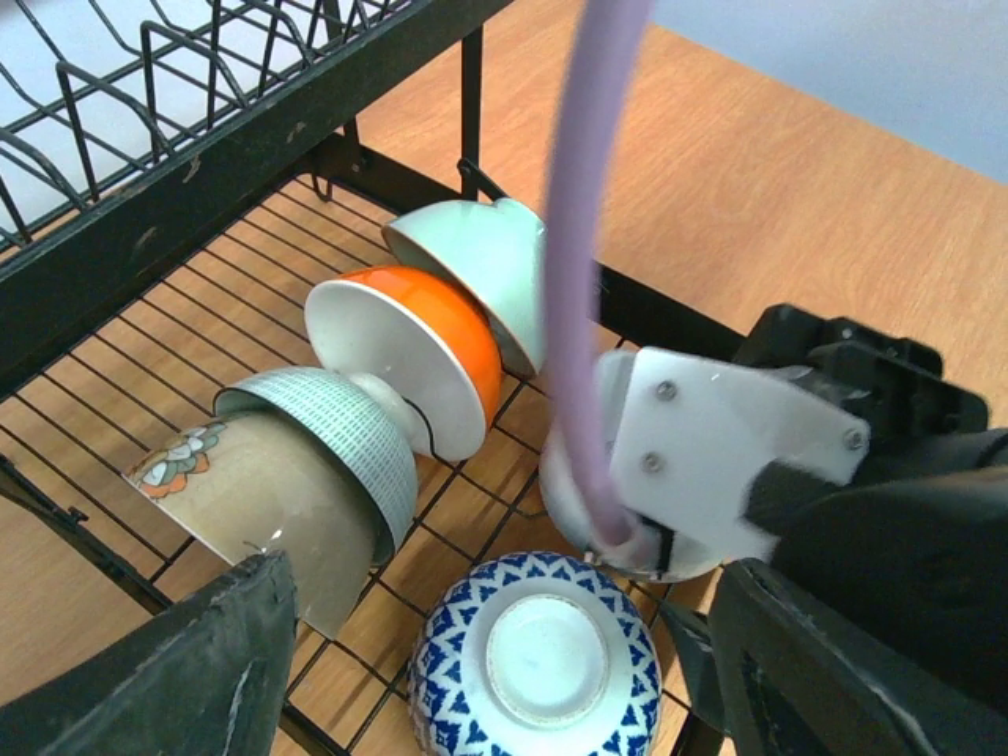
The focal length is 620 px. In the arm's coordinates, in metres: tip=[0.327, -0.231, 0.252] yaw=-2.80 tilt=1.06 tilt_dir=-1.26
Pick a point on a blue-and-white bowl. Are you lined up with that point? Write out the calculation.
Blue-and-white bowl: at (536, 652)
Spot straight below the gripper: (477, 713)
Error right in the picture ~ 0.022 m
Error up in the picture ~ 0.021 m
Picture right, in the arm's axes = (cos(yaw), sin(yaw)) = (cos(-2.80), sin(-2.80)) = (-0.942, -0.335)
Picture up, in the arm's axes = (-sin(yaw), cos(yaw)) = (0.335, -0.942)
Move = error right * picture right + error up * picture up = 0.022 * (-0.942, -0.335) + 0.021 * (0.335, -0.942) = (-0.014, -0.027) m
Goal = tip + move = (0.327, -0.231) + (-0.014, -0.027) = (0.313, -0.258) m
Distance to move = sqrt((-0.014)**2 + (-0.027)**2) = 0.030 m
Lined up (within 0.02 m)? 0.030 >= 0.02, so no
